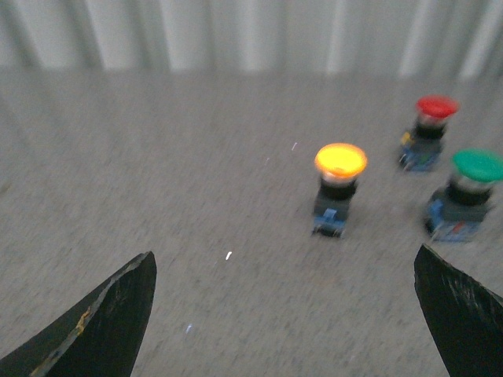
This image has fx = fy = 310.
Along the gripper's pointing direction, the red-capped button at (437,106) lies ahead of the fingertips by 23.9 cm.
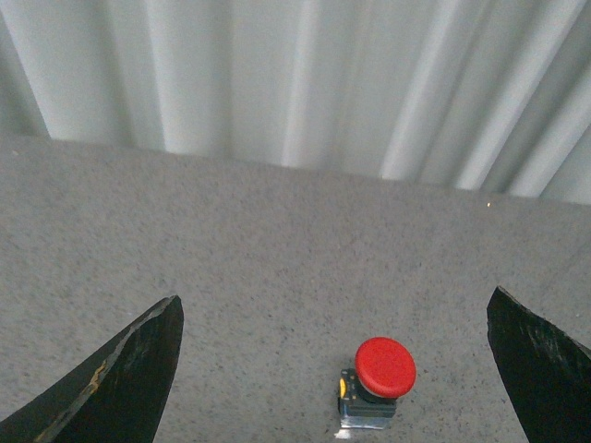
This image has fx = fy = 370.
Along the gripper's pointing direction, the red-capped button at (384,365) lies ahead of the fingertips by 7.6 cm.
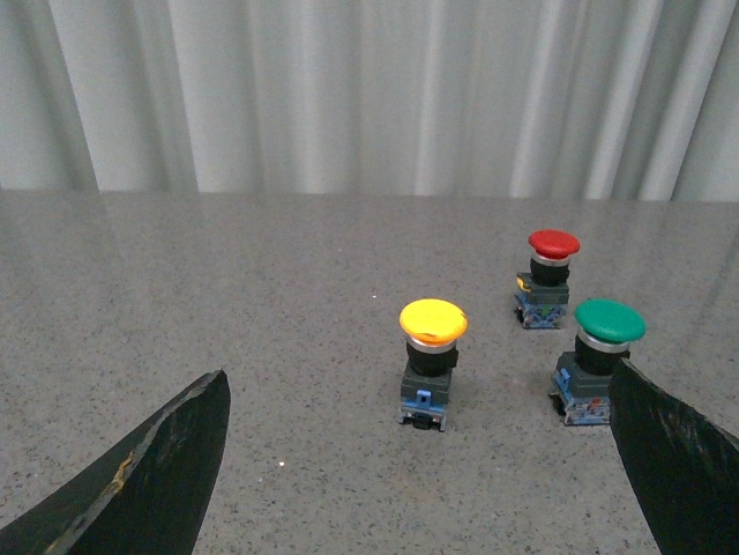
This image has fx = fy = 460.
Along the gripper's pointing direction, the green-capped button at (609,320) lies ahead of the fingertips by 14.0 cm.
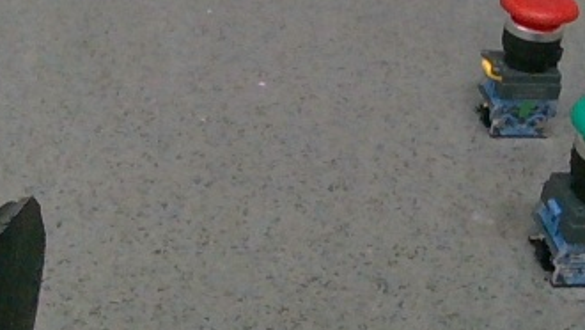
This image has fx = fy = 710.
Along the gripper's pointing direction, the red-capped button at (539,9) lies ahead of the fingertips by 24.0 cm.
